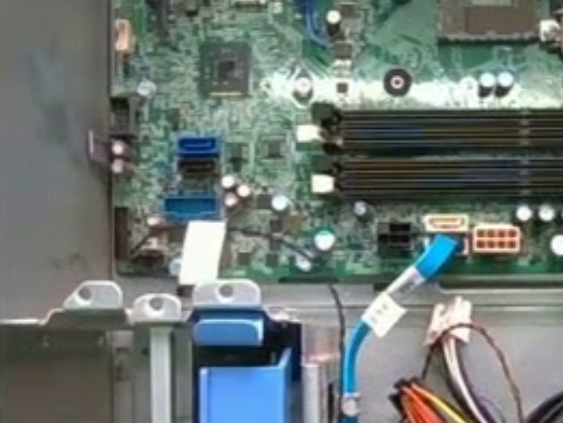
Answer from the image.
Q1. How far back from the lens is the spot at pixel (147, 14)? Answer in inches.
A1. 15 inches

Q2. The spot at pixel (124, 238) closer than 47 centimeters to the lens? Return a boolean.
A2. true

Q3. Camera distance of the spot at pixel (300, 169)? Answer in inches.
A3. 14 inches

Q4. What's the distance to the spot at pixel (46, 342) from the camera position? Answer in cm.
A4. 31 centimeters

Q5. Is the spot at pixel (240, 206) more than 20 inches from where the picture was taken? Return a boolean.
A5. false

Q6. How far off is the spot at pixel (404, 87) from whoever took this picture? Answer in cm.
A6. 37 centimeters

